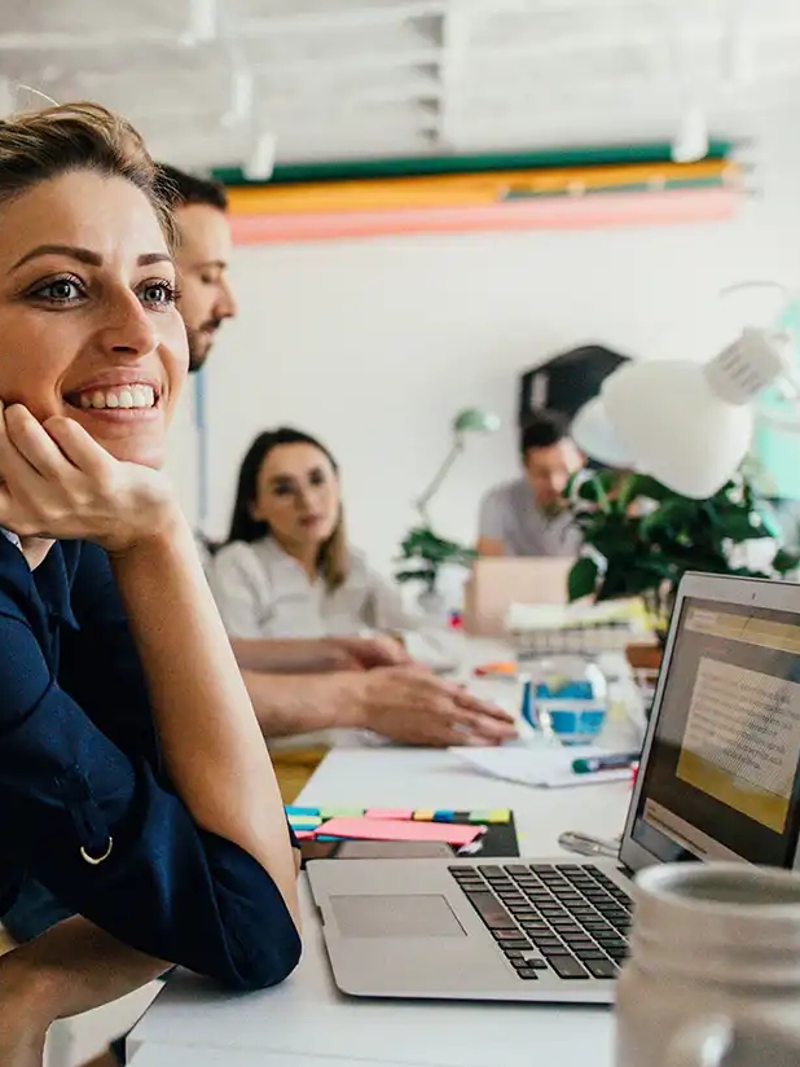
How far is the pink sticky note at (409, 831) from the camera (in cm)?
130.1
